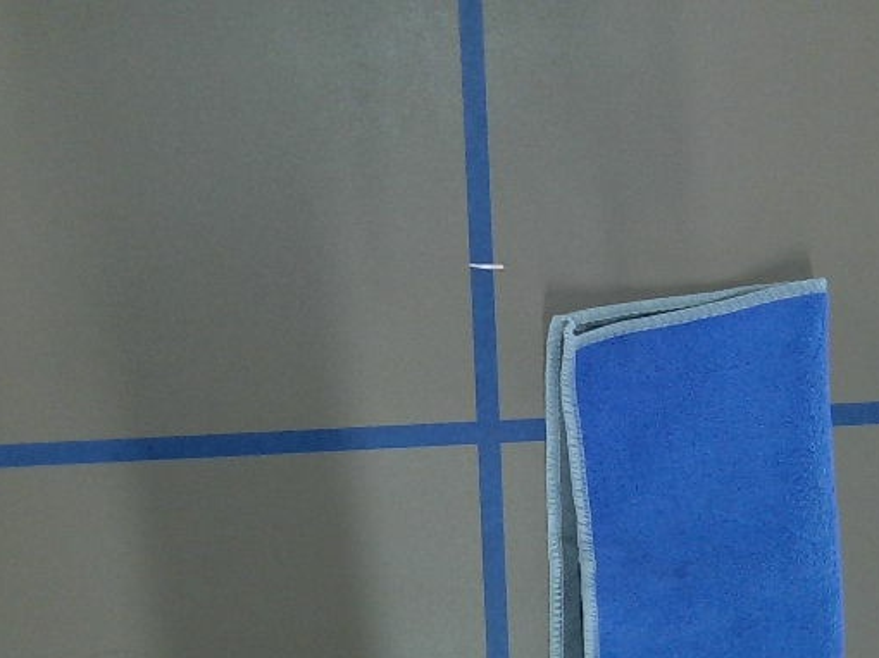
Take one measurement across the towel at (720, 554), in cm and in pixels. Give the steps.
Physical size: about 12.5 cm
Endpoints: (550, 557), (837, 552)
Apparent size = sqrt((837 - 550)^2 + (557 - 552)^2) = 287 px
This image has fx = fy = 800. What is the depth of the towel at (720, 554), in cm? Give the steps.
Depth = focal length * physical size / apparent size = 800 * 12.5 / 287 = 34.8 cm
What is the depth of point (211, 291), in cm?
34.2
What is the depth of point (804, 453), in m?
0.341
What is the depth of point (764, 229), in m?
0.346
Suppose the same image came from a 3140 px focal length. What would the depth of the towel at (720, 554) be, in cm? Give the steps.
Depth = focal length * physical size / apparent size = 3140 * 12.5 / 287 = 136.8 cm
